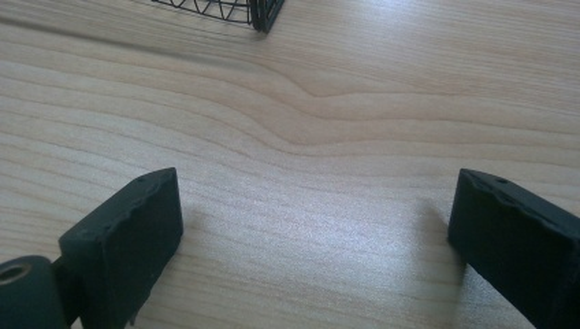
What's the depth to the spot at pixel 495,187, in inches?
Looks like 2.8 in.
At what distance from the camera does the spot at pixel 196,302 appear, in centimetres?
I'd say 9.3 cm.
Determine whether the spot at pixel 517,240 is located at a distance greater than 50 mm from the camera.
yes
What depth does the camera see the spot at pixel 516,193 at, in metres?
I'd estimate 0.069 m.
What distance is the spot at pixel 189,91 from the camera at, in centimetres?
The spot at pixel 189,91 sits about 12.9 cm away.
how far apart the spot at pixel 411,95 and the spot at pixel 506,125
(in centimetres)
Straight line: 4.0 cm.
